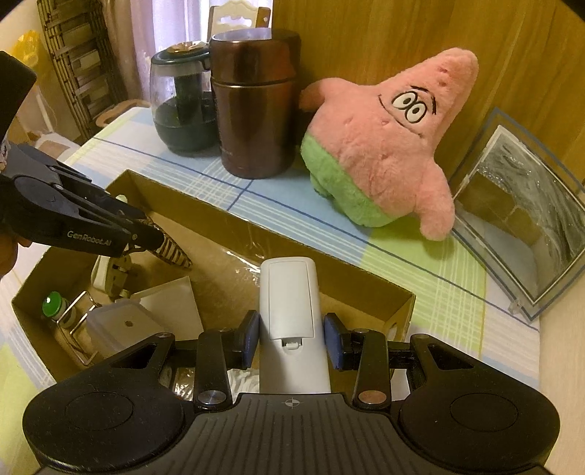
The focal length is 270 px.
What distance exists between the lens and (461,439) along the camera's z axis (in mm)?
38

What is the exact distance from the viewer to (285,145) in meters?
0.34

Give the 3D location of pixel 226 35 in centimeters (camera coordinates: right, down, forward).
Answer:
(-7.8, -25.8, 24.1)

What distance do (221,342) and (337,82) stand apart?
31.5 centimetres

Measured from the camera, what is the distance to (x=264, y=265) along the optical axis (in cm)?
16.3

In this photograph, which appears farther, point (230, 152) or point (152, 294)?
point (230, 152)

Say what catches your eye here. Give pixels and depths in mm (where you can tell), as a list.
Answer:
- clear lidded container [117, 325]
- white remote control [291, 303]: 143 mm
- green-capped bottle [53, 305]
- shallow cardboard box [205, 216]: 266 mm

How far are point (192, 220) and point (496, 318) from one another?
0.38 metres

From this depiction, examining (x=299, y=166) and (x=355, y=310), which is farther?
(x=299, y=166)

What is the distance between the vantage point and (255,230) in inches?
9.54

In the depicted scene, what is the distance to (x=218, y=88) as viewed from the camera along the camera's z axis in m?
0.28

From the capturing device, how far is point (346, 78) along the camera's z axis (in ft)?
0.98

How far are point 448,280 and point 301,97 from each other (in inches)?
11.41

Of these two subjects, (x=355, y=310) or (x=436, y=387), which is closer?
(x=436, y=387)

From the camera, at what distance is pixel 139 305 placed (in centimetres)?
22.8

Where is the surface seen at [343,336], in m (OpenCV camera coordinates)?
(0.020, 0.032, 0.101)

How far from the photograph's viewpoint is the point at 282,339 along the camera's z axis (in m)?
0.13

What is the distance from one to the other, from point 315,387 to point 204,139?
379 mm
